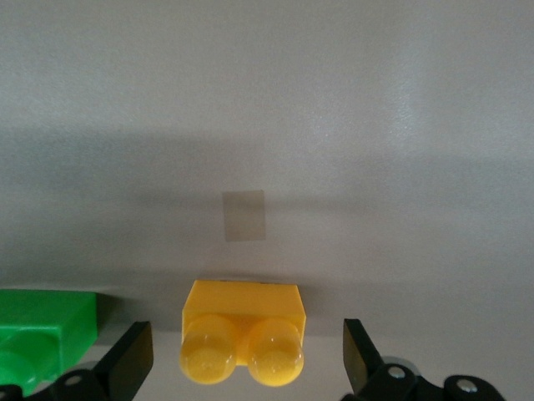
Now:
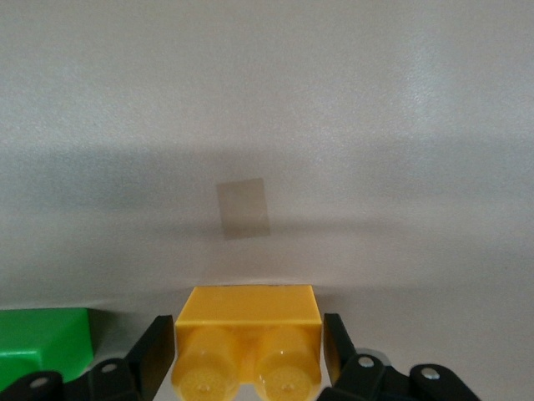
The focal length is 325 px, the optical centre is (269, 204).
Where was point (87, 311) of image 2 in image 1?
[96, 295]
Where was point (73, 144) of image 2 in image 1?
[97, 146]
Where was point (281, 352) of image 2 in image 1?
[271, 339]
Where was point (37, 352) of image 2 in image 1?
[58, 328]
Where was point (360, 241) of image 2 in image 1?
[342, 250]
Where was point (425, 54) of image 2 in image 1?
[410, 97]
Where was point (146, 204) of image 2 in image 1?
[158, 204]
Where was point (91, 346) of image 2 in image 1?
[96, 327]
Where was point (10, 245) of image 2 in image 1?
[30, 231]
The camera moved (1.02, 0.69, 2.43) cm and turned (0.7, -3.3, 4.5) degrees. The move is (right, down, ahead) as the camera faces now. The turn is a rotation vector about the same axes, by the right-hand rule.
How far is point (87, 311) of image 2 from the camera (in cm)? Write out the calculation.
Same point in image 1: (96, 295)
Lens distortion: small
With the camera's turn undone = (96, 295) rotated by (-0.7, 3.3, -4.5) degrees = (126, 309)
Parallax in x = 126 - 87 = 39 px
Pixels from centre = 126 - 269 = -143 px
Depth = (focal length * move right - pixels from centre * move ahead) / parallax = (325 * 1.02 - (-143) * 2.43) / 39 = (331.5 - (-347.49)) / 39 = 678.99 / 39 = 17.4 cm
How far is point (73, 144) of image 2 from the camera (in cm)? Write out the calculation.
Same point in image 1: (97, 146)
Lens distortion: small
With the camera's turn undone = (97, 146) rotated by (-0.7, 3.3, -4.5) degrees = (117, 164)
Parallax in x = 117 - 73 = 44 px
Pixels from centre = 117 - 269 = -152 px
Depth = (focal length * move right - pixels from centre * move ahead) / parallax = (325 * 1.02 - (-152) * 2.43) / 44 = (331.5 - (-369.36)) / 44 = 700.86 / 44 = 15.9 cm
